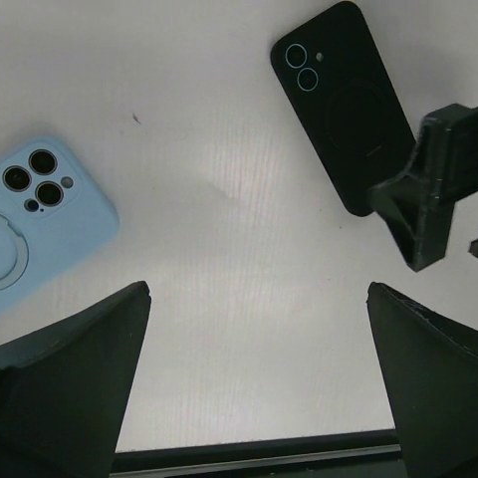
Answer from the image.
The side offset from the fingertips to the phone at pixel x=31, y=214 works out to 14.8 centimetres left.
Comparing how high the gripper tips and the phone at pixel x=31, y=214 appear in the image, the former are lower.
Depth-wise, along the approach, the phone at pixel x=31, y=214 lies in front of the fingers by 9.2 centimetres.
